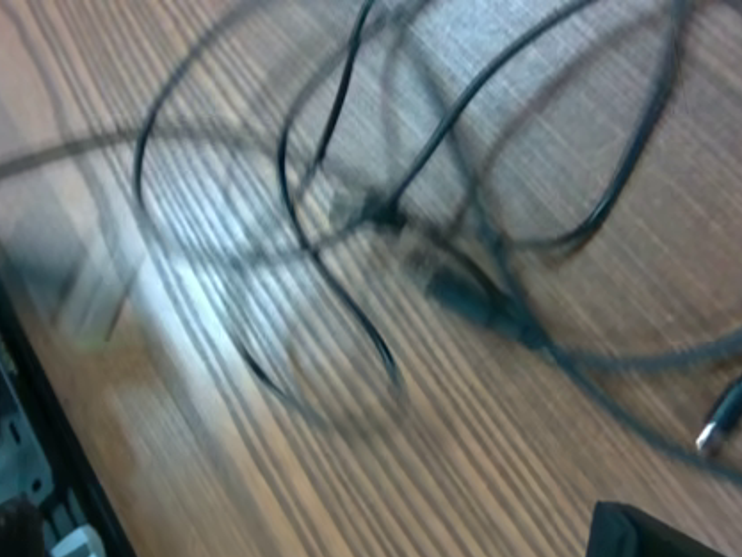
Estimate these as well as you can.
### distance gripper fingertips→the small plug seen at x=739, y=397?
16.0 cm

